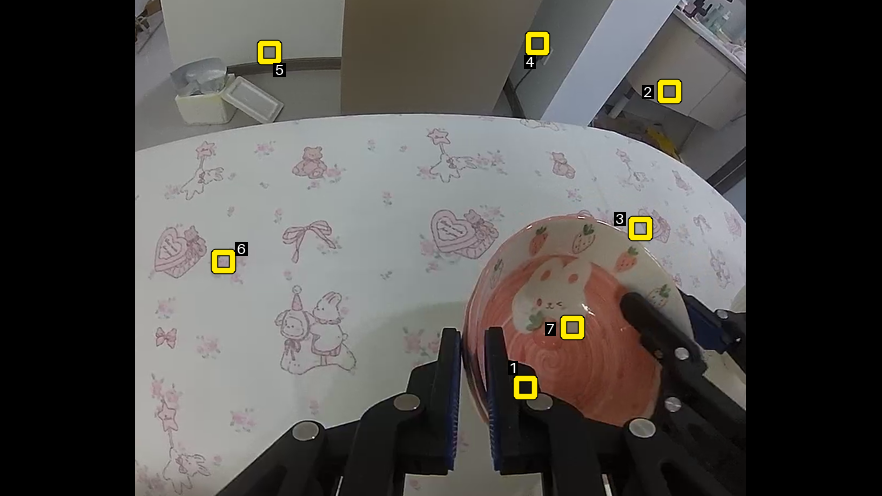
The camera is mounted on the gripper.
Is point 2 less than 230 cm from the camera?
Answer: yes
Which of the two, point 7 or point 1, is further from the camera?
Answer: point 7
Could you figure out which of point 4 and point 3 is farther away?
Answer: point 4
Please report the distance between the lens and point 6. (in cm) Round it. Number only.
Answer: 18
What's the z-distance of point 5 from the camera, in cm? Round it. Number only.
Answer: 117
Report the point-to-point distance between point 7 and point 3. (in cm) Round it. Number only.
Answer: 17
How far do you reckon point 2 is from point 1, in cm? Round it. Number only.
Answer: 151
